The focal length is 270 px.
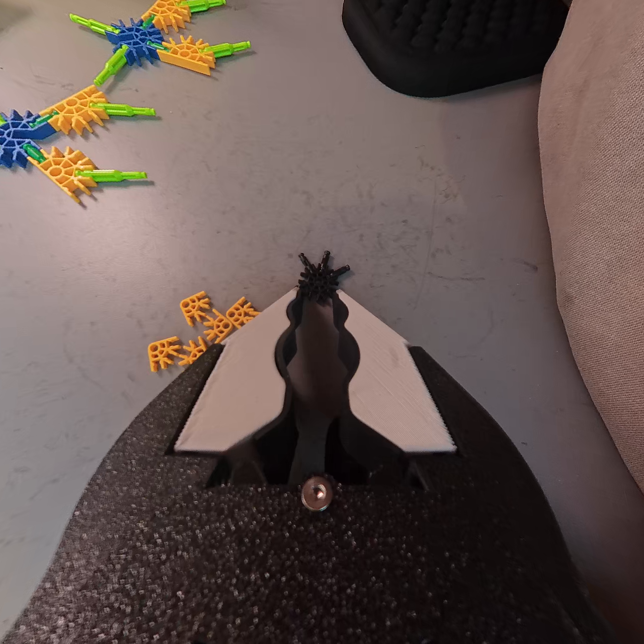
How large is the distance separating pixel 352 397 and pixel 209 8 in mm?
312

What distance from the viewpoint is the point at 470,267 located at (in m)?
0.170

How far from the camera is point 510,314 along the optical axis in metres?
0.163

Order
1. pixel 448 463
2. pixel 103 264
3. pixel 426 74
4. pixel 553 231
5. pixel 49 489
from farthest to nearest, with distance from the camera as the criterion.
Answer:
pixel 426 74 > pixel 553 231 > pixel 103 264 > pixel 49 489 > pixel 448 463

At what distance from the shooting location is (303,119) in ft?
0.625

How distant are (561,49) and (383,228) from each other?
17.3cm

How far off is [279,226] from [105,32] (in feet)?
0.622

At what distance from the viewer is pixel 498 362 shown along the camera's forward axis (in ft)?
0.507

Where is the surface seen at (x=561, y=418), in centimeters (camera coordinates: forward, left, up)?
(14.9, -13.2, -5.3)

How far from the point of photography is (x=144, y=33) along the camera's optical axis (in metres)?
0.191

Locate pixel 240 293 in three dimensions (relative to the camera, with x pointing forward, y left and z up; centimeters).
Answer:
(15.3, 4.6, 1.6)

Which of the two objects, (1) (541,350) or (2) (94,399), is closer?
(2) (94,399)

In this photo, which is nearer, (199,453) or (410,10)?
(199,453)

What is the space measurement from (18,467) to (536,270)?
295mm

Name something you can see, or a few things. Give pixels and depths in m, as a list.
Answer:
- beige cushion (599, 244): 0.144 m
- black snowflake connector (319, 280): 0.156 m
- grey table (313, 157): 0.183 m

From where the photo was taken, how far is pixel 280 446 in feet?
0.240

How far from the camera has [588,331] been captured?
0.496ft

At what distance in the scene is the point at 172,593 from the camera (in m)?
0.040
